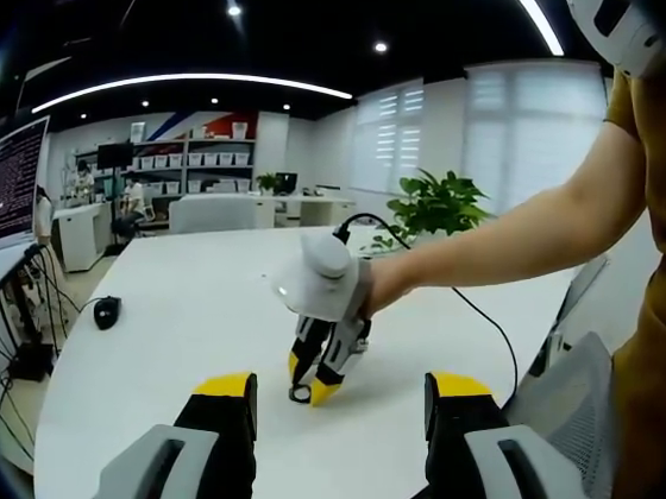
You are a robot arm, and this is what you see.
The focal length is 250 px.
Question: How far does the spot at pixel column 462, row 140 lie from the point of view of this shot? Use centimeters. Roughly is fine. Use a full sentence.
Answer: Measured from the camera, the spot at pixel column 462, row 140 is 232 cm away.

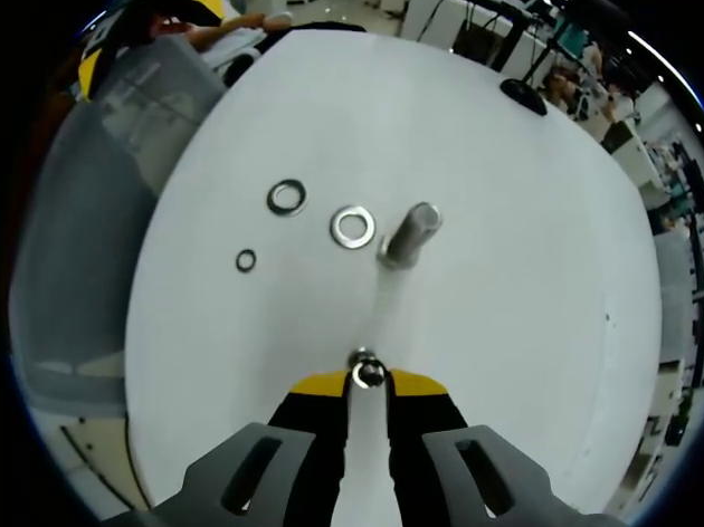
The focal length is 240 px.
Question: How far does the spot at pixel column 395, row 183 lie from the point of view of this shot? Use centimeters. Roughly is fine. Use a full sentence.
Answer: Measured from the camera, the spot at pixel column 395, row 183 is 20 cm away.

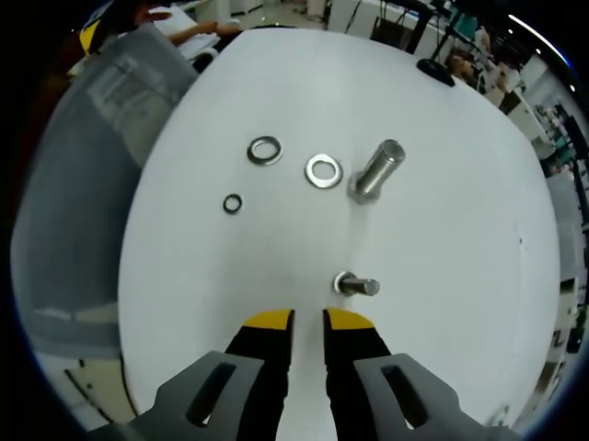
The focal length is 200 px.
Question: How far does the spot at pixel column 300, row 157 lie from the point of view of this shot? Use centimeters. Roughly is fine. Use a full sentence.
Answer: Measured from the camera, the spot at pixel column 300, row 157 is 18 cm away.

